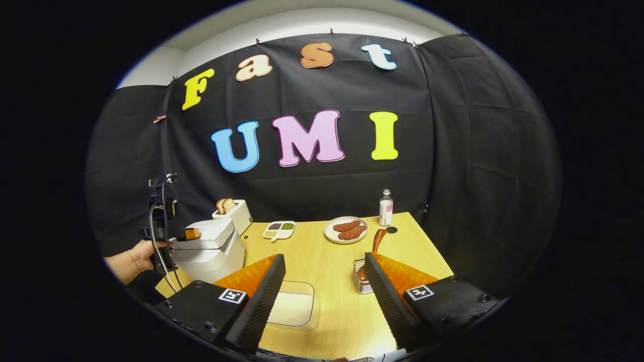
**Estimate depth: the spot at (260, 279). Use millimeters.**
92 mm

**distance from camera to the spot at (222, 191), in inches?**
35.0 in

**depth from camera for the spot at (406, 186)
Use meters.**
0.887 m

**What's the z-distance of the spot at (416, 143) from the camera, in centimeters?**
81.1 cm

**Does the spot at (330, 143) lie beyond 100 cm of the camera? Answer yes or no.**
No

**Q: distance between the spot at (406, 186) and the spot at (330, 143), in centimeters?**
53.7 cm

